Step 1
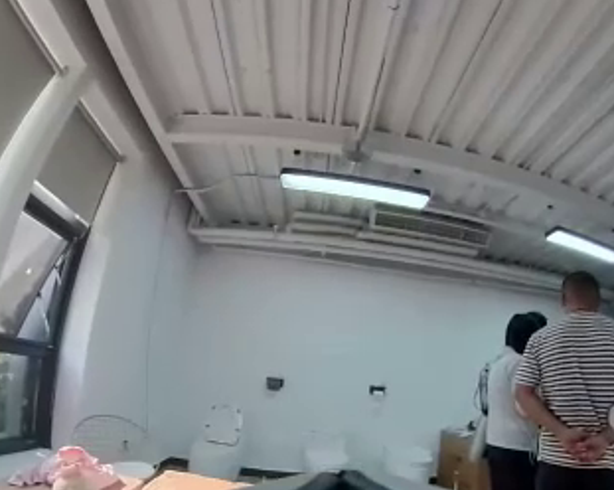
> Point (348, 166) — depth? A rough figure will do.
about 2.6 meters
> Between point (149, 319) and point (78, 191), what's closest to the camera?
point (78, 191)
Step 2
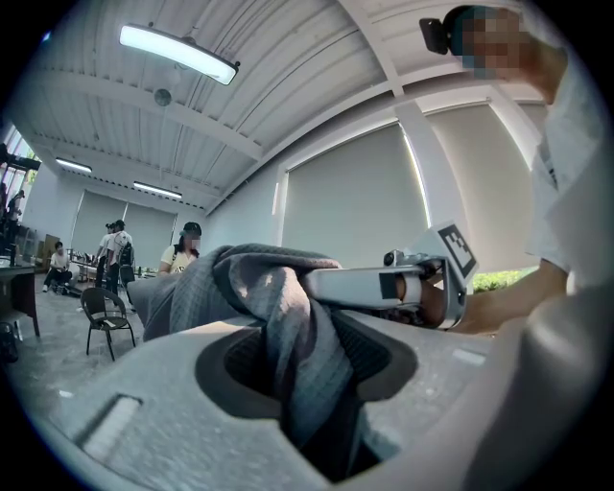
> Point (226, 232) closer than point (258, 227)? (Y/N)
N
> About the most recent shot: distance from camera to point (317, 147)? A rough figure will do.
about 1.6 meters
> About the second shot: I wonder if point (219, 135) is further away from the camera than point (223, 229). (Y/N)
N
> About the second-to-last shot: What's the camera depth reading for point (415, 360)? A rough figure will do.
about 3.0 meters
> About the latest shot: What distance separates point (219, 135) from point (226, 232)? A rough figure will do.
about 1.9 meters
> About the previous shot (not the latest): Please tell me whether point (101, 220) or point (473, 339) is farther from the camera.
point (473, 339)
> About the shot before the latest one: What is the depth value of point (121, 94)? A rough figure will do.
about 1.8 meters
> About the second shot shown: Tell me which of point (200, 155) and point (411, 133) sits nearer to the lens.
point (411, 133)
